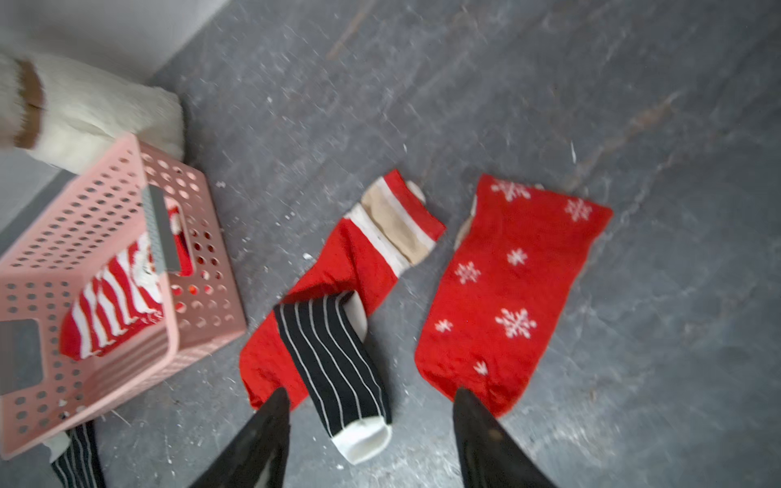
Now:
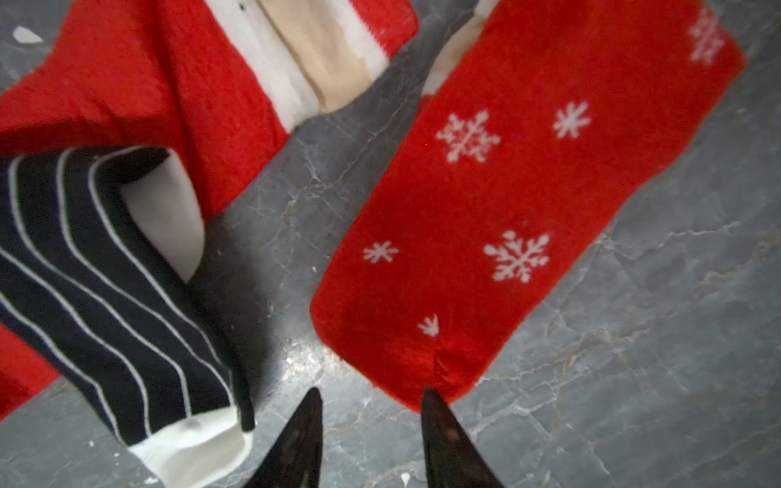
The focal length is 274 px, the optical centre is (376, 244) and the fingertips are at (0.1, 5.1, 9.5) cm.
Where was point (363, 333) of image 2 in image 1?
[443, 372]
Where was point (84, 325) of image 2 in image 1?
[321, 367]
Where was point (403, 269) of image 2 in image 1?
[456, 334]
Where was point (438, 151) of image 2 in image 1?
[457, 279]
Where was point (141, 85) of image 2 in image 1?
[344, 267]
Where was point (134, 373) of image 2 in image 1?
[336, 395]
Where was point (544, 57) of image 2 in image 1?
[496, 235]
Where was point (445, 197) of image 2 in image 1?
[466, 298]
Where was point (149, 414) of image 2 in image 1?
[342, 417]
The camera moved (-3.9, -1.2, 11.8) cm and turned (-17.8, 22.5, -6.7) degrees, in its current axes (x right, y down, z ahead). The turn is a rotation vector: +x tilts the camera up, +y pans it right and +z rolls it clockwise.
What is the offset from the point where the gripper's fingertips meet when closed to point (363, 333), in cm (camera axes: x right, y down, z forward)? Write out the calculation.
Same point in image 1: (443, 372)
Lens distortion: small, but non-square pixels can throw off triangulation
Estimated depth ≈ 11.0 cm
Right of the camera ≈ -0.5 cm
Down from the camera ≈ 3.3 cm
Offset = (right, down, depth) − fingertips = (-0.5, 3.3, 11.0) − (0.1, 5.1, 9.5) = (-0.6, -1.8, 1.5) cm
Is that point where the fingertips would close? no
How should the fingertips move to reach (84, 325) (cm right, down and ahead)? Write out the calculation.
Same point in image 1: (321, 367)
Lens distortion: small
Without the rotation = (321, 367) rotated by (17.8, -22.5, 6.7) degrees = (192, 272)
Parallax in x = 192 − 84 = 108 px
Pixels from centre = 192 − 376 = -184 px
Depth = (focal length × move right − pixels from centre × move ahead) ÷ parallax = (274 × (-3.9) − (-184) × 11.8) ÷ 108 = (-1068.6 − (-2171.2)) ÷ 108 = 1102.6 ÷ 108 = 10.2 cm
Right of the camera ≈ -10.9 cm
Down from the camera ≈ 2.8 cm
Offset = (right, down, depth) − fingertips = (-10.9, 2.8, 10.2) − (0.1, 5.1, 9.5) = (-11.0, -2.3, 0.7) cm
Is that point where the fingertips would close? no
